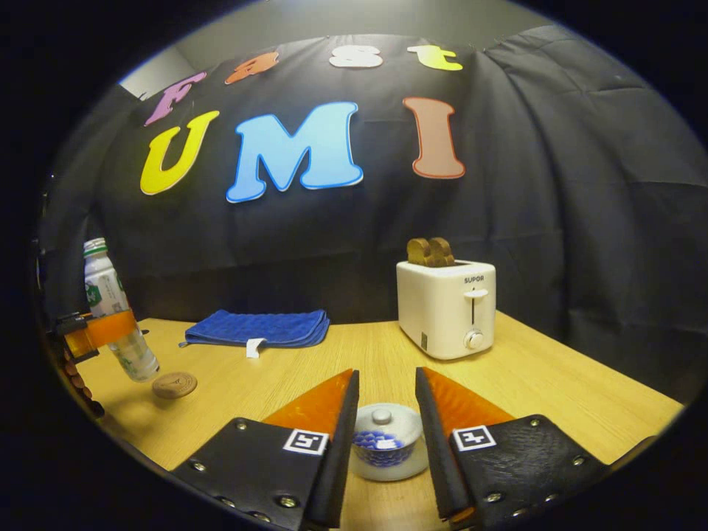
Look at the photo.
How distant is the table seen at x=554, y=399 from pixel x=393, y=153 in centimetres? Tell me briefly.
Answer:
Measured in 3D, the distance from pixel x=393, y=153 to the table seen at x=554, y=399 is 65.2 cm.
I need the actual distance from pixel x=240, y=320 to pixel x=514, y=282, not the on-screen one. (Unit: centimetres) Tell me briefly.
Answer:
distance from pixel x=240, y=320 to pixel x=514, y=282 is roughly 71.1 cm
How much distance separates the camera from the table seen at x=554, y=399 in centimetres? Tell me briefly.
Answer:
From the lens, the table seen at x=554, y=399 is about 15.4 cm away.
